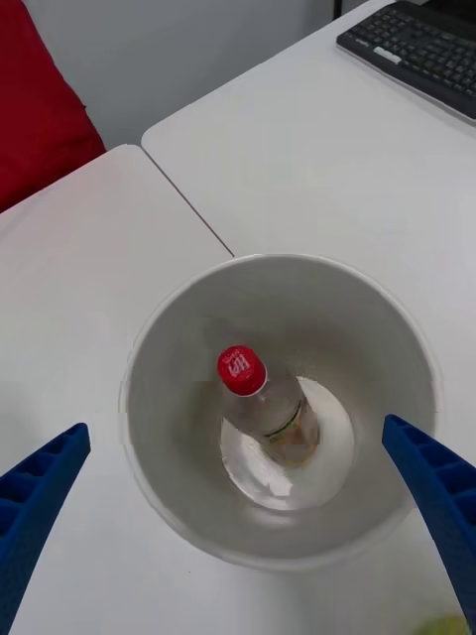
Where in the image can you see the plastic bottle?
[263, 406]

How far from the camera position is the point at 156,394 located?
0.303m

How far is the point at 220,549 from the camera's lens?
8.46 inches

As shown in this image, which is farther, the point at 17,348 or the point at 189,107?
the point at 189,107

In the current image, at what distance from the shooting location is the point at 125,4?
3.385ft

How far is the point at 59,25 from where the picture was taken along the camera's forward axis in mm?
979

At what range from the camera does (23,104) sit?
66.2 centimetres

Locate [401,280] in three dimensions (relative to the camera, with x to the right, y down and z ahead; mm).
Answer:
(221, -53, 513)

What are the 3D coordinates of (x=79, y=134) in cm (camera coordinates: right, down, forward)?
(-30.2, -36.5, 75.8)

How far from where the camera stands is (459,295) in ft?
1.613

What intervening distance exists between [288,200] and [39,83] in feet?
1.581

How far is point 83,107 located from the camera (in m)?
0.790

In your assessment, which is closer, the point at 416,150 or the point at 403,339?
the point at 403,339

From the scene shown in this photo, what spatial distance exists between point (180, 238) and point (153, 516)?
0.384 m

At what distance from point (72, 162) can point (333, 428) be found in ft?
2.290

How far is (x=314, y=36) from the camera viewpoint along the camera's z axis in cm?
77.8

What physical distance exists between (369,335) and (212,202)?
39.8 centimetres

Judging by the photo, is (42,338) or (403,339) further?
(42,338)
